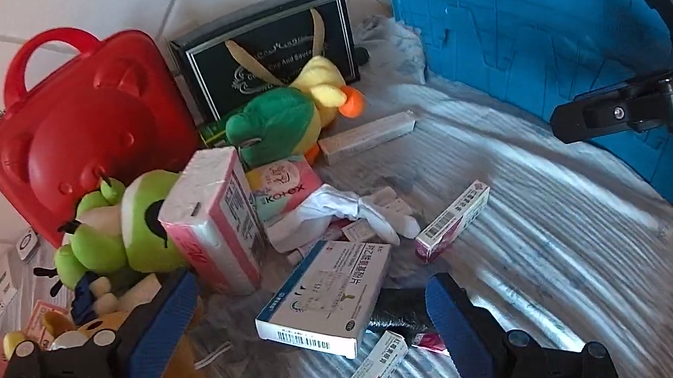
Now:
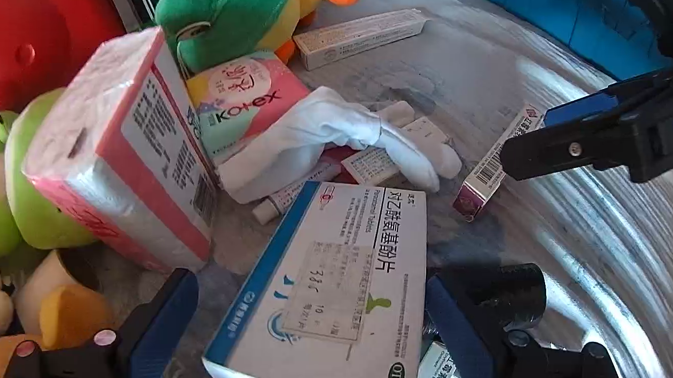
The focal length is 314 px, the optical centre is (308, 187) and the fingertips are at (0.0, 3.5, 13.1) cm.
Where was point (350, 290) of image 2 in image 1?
[334, 291]
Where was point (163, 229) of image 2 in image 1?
[235, 262]
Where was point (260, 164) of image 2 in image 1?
[291, 228]
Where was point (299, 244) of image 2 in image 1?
[310, 271]
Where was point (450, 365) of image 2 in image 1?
[396, 345]
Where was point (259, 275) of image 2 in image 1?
[287, 285]
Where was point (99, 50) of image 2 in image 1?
[195, 155]
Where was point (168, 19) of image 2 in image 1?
[234, 135]
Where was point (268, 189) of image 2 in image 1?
[296, 244]
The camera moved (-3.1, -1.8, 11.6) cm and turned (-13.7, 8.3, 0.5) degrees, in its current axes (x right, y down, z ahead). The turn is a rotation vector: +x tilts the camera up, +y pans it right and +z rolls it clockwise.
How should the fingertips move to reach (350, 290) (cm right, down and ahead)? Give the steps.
Match in image 1: (334, 291)
Lens distortion: small
Without the rotation = (334, 291) rotated by (13.7, -8.3, -0.5) degrees = (289, 212)
Parallax in y = 212 - 290 = -78 px
Pixels from centre = 212 - 187 = 25 px
Depth = (focal length * move down - pixels from centre * move ahead) / parallax = (314 * (-1.8) - 25 * 11.6) / (-78) = (-565.2 - 290) / (-78) = -855.2 / (-78) = 11.0 cm
Right of the camera: about 1.5 cm
Down from the camera: about 3.8 cm
From the fingertips = (right, down, depth) - fingertips = (1.5, 3.8, 11.0) - (0.0, 3.5, 13.1) = (1.5, 0.3, -2.1) cm
Between the fingers? yes
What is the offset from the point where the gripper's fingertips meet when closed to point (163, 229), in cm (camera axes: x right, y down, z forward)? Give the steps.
Match in image 1: (235, 262)
Lens distortion: small
Without the rotation = (235, 262) rotated by (13.7, -8.3, -0.5) degrees = (188, 188)
Parallax in y = 188 - 229 = -41 px
Pixels from centre = 188 - 187 = 1 px
Depth = (focal length * move down - pixels from centre * move ahead) / parallax = (314 * (-1.8) - 1 * 11.6) / (-41) = (-565.2 - 11.6) / (-41) = -576.8 / (-41) = 14.1 cm
Right of the camera: about -7.1 cm
Down from the camera: about 2.0 cm
From the fingertips = (right, down, depth) - fingertips = (-7.1, 2.0, 14.1) - (0.0, 3.5, 13.1) = (-7.1, -1.5, 1.0) cm
Between the fingers? no
